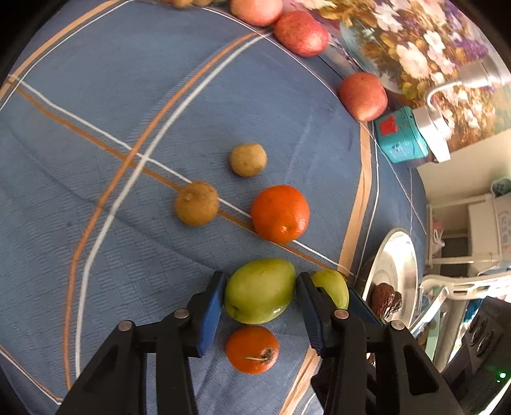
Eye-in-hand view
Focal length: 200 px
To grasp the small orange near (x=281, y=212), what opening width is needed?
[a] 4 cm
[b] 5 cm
[a]
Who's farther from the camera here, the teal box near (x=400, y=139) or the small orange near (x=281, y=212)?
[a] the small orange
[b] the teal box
[b]
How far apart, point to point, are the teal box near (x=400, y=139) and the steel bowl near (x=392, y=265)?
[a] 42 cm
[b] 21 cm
[b]
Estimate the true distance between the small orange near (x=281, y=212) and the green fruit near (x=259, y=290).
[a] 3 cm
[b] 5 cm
[b]
